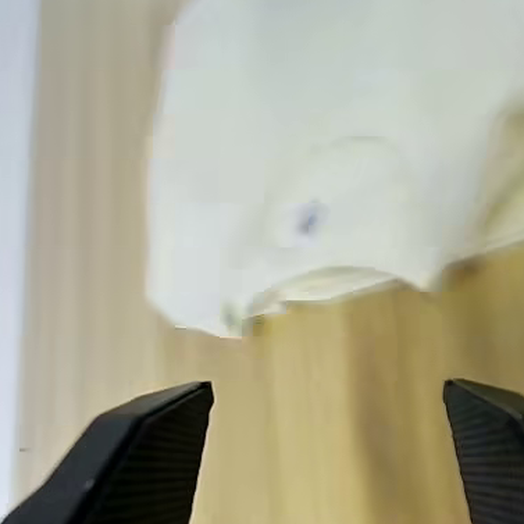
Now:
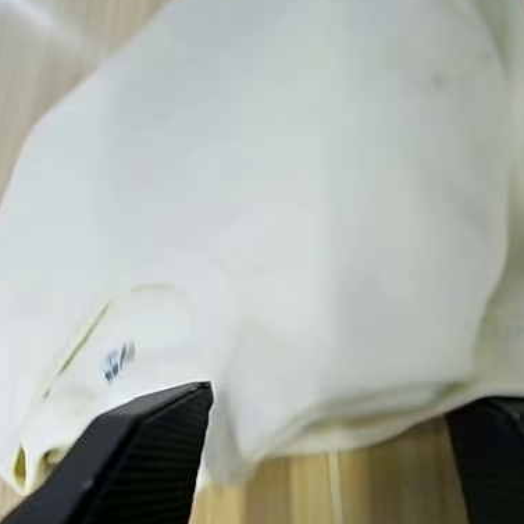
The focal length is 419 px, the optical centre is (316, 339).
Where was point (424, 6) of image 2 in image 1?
out of view
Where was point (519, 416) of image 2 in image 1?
on the gripper
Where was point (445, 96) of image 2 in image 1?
out of view
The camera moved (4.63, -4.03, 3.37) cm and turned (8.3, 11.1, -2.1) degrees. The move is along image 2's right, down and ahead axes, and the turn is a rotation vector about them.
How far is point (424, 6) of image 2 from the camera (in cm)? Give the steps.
In image 1: out of view, so can't triangulate
Depth ≈ 13.1 cm
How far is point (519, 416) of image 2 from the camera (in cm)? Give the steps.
In image 1: it moves with the camera, so can't triangulate
Depth ≈ 6.8 cm
